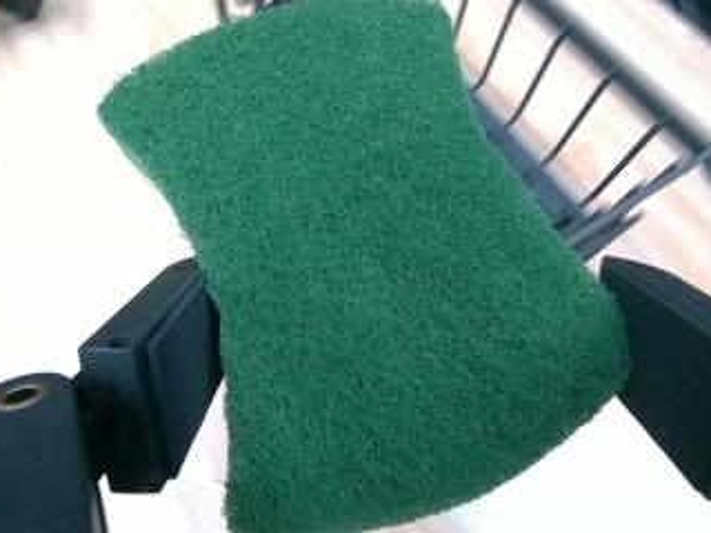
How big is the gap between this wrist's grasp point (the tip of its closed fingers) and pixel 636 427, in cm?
18.2

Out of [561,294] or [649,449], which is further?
[649,449]

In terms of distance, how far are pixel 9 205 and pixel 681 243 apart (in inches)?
14.50

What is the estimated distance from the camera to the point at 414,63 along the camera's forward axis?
96 millimetres

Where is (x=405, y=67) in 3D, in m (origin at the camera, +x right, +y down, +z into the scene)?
(0.010, -0.040, 0.095)

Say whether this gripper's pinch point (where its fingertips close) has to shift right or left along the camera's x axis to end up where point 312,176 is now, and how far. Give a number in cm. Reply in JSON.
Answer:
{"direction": "left", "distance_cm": 2.0}

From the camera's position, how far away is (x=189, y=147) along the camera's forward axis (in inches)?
3.57

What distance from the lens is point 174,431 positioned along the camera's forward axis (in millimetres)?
74

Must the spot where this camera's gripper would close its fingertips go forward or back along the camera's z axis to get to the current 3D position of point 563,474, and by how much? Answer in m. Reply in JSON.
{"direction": "forward", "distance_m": 0.103}

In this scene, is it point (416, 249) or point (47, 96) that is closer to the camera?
point (416, 249)

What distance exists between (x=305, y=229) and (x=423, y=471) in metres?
0.046

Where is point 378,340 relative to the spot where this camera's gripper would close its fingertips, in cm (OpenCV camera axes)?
(-0.8, 0.4, -3.0)

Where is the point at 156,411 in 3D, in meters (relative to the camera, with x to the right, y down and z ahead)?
(-0.028, 0.021, 0.069)

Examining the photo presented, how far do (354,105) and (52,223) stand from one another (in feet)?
0.714

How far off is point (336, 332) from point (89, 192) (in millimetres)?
227

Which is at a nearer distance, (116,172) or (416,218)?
(416,218)

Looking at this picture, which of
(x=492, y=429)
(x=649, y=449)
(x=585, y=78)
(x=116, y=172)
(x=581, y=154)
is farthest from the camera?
(x=585, y=78)

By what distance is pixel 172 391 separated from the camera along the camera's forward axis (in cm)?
7.3

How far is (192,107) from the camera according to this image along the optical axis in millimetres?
93

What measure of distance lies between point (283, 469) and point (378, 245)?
0.041 metres

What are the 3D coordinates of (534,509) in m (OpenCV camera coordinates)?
(0.079, 0.107, 0.208)

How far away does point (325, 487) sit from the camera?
76 mm

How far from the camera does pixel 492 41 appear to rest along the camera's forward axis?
33.7 centimetres

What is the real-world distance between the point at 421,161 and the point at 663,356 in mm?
53

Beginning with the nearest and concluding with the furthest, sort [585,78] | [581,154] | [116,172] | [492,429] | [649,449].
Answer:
[492,429] < [649,449] < [116,172] < [581,154] < [585,78]

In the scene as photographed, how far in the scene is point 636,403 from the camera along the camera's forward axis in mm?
84

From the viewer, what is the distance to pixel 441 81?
95 millimetres
